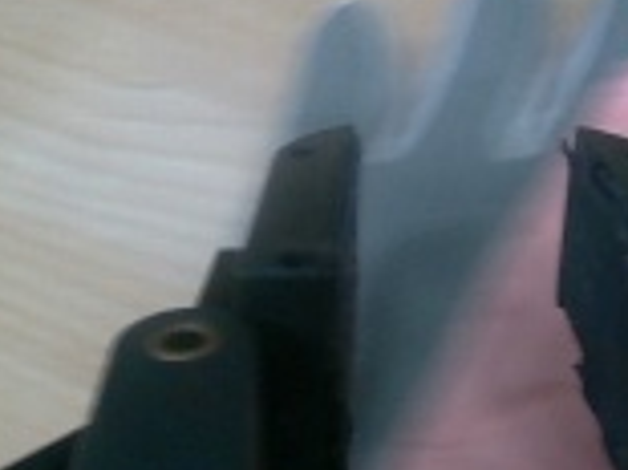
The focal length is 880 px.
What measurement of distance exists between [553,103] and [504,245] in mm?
38

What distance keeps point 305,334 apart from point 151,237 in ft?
0.454

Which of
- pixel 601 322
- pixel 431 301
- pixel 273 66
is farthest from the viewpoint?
pixel 273 66

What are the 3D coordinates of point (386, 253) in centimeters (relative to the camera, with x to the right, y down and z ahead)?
(1.6, 0.4, 18.6)

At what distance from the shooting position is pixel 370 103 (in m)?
0.203

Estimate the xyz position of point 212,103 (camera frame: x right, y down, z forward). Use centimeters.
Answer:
(-2.6, -3.4, 22.7)

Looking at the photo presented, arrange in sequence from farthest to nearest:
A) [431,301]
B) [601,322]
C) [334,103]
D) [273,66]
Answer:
1. [273,66]
2. [334,103]
3. [431,301]
4. [601,322]

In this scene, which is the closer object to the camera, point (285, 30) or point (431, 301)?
point (431, 301)

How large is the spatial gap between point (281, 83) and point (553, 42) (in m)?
0.069

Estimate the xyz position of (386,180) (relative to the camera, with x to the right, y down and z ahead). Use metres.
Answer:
(0.016, -0.012, 0.194)

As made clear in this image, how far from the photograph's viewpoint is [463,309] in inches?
7.02

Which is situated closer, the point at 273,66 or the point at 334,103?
the point at 334,103

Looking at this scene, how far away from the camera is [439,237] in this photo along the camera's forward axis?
0.613 feet

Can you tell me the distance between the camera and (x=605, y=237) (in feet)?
0.296

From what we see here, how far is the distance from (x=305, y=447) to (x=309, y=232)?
0.064 feet

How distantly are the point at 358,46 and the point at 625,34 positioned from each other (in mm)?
62

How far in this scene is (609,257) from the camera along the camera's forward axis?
88 millimetres

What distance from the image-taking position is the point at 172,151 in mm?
222

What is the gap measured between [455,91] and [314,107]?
0.033 meters

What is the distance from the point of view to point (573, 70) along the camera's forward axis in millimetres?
199

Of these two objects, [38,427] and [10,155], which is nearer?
[38,427]

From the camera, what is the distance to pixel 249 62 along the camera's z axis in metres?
0.231

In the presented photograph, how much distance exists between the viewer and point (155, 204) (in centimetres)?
21.6
